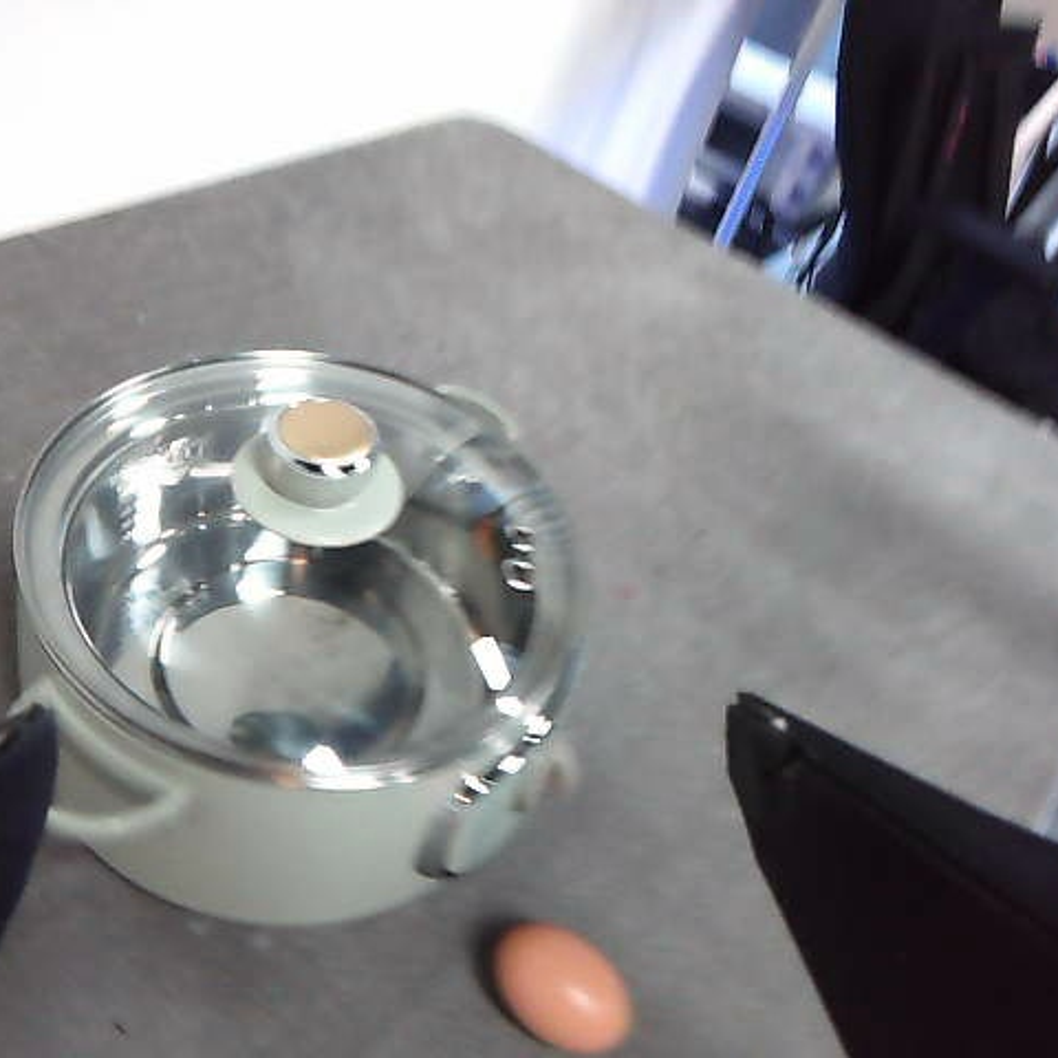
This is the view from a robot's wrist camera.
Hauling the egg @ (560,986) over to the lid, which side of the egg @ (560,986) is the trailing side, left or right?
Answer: right
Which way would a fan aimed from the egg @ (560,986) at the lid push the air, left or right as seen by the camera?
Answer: left
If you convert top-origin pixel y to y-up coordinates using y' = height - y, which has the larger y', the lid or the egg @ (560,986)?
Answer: the lid
